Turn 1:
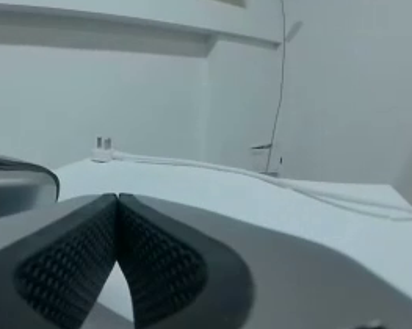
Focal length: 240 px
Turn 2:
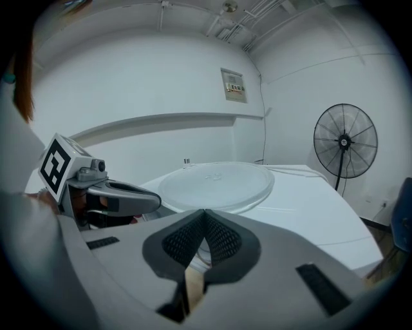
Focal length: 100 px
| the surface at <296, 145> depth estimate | 44.3 in |
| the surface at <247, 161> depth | 60.6 in |
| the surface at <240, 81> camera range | 50.0 in |
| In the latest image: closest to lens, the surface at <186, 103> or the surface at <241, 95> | the surface at <186, 103> |
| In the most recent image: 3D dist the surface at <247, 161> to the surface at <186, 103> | 48.9 in |
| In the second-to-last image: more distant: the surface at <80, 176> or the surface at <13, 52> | the surface at <13, 52> |
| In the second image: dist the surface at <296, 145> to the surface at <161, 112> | 72.5 in |
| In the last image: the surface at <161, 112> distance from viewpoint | 35.5 in |
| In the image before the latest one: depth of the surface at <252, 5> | 57.3 in |
